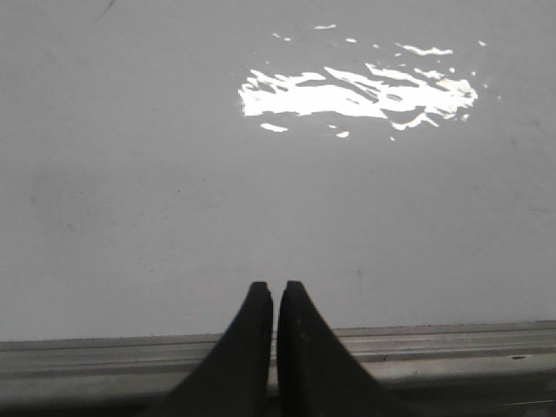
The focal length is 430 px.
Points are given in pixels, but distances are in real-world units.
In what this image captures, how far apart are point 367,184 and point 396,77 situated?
0.05m

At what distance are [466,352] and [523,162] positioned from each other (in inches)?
3.17

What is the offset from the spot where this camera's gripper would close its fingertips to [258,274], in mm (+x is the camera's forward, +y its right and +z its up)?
(43, -7, 2)

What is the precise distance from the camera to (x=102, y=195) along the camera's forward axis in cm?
15.9

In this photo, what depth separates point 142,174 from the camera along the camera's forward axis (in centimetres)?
16.2

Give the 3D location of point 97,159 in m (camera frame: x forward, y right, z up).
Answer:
(0.162, -0.068, 0.012)

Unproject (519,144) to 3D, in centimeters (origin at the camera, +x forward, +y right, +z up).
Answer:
(18.1, 10.1, 1.9)

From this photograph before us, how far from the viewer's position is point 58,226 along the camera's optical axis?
0.15 meters

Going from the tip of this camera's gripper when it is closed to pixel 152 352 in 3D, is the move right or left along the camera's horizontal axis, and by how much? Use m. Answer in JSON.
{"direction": "left", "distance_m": 0.042}

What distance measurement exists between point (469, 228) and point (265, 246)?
0.267 ft

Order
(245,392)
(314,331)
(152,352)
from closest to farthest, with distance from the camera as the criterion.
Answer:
1. (245,392)
2. (314,331)
3. (152,352)

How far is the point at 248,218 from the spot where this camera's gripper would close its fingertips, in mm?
53

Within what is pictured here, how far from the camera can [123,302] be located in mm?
151

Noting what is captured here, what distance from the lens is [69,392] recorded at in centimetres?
13.7

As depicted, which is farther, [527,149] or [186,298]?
[527,149]

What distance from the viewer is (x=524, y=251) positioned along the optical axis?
171mm

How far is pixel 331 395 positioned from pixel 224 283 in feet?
0.31

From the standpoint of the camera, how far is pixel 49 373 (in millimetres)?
139

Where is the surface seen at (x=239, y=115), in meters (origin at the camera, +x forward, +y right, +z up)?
(0.172, -0.016, 0.031)

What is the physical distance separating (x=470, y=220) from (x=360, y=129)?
56 mm

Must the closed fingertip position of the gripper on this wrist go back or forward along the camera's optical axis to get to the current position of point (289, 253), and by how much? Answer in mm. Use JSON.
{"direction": "forward", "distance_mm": 45}

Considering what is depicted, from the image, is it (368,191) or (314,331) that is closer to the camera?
(314,331)

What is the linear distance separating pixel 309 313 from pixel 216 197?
0.08 metres

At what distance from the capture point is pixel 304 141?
0.17m

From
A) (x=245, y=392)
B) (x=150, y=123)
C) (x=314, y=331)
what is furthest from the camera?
(x=150, y=123)

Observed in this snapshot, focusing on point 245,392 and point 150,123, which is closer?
point 245,392

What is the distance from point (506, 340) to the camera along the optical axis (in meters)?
0.16
